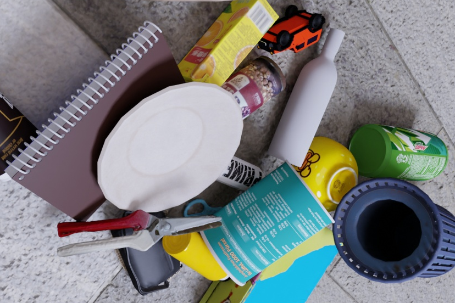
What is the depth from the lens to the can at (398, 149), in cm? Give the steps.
Edges: (348, 149), (448, 156)
Actual size across the line of sight ≈ 15.8 cm
Size in the image = √((448 − 348)² + (156 − 149)²) = 100 px
Focal length ≈ 500 px
Depth = focal length × actual size / size in the image = 500 × 15.8 / 100 = 79.0 cm
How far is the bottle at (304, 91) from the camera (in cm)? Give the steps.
Edges: (338, 29), (283, 161)
Actual size across the line of sight ≈ 20.1 cm
Size in the image = √((338 − 283)² + (161 − 29)²) = 143 px
Depth = focal length × actual size / size in the image = 500 × 20.1 / 143 = 70.3 cm
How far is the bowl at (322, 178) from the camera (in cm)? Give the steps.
Edges: (310, 146), (355, 185)
Actual size across the line of sight ≈ 9.0 cm
Size in the image = √((355 − 310)² + (185 − 146)²) = 60 px
Depth = focal length × actual size / size in the image = 500 × 9.0 / 60 = 75.0 cm
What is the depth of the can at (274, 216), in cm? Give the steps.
Edges: (214, 258), (311, 191)
Actual size across the line of sight ≈ 15.5 cm
Size in the image = √((311 − 214)² + (258 − 191)²) = 118 px
Depth = focal length × actual size / size in the image = 500 × 15.5 / 118 = 65.7 cm
